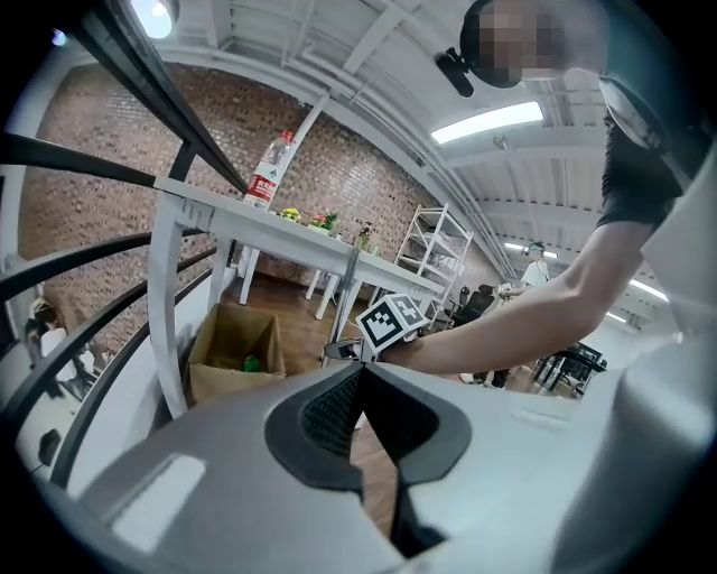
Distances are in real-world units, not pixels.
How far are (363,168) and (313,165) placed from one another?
68.8 centimetres

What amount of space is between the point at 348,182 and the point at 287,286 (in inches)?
63.00

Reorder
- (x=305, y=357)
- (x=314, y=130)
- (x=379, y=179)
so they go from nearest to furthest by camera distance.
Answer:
(x=305, y=357) < (x=314, y=130) < (x=379, y=179)

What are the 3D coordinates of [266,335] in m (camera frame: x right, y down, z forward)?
(-0.513, 0.277, 0.826)

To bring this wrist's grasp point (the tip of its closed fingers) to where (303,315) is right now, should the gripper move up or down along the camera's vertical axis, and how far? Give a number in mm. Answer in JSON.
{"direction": "down", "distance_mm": 256}

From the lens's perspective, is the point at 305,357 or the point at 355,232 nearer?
the point at 305,357

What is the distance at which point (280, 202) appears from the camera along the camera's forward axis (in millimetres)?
1778

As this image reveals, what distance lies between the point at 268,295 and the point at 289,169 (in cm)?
148.1

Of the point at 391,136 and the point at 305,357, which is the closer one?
the point at 305,357

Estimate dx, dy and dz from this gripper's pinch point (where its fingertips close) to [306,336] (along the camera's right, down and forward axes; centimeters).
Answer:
(-45.7, 37.8, 121.4)

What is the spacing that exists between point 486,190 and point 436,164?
108.0 cm

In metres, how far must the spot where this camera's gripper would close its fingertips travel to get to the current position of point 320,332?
1.458

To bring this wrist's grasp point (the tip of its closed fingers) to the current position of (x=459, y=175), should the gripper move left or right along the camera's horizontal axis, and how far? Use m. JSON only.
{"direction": "right", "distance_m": 1.580}

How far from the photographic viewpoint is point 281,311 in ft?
5.001

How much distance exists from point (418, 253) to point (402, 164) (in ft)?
4.826

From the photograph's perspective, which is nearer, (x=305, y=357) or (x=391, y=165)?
(x=305, y=357)

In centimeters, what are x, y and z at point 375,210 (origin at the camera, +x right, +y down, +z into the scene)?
(21.8, -108.6, 233.4)

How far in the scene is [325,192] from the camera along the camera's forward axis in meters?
1.961

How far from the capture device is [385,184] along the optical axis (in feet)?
7.421

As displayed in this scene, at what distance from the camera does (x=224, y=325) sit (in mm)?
747

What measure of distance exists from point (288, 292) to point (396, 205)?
2.003 m

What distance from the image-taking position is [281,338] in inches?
45.86

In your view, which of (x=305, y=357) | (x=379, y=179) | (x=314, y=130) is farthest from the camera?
(x=379, y=179)

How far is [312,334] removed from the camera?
4.551ft

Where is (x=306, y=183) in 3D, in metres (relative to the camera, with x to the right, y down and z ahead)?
(-0.661, -1.235, 1.823)

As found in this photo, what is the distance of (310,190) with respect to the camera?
1.877 meters

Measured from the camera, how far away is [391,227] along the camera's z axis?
2544 mm
